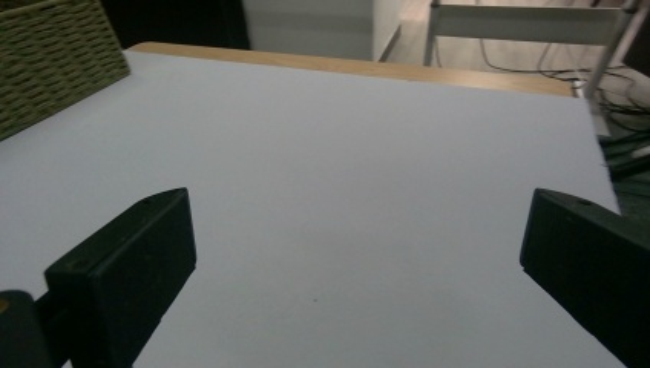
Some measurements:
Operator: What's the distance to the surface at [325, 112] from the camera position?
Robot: Around 15.6in.
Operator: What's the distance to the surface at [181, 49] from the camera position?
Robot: Around 24.7in.
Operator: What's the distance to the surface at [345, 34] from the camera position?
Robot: Around 68.2in.
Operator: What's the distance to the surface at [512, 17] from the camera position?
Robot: Around 58.1in.
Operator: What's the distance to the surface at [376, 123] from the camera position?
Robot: Around 14.6in.
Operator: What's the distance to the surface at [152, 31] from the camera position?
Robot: Around 54.3in.
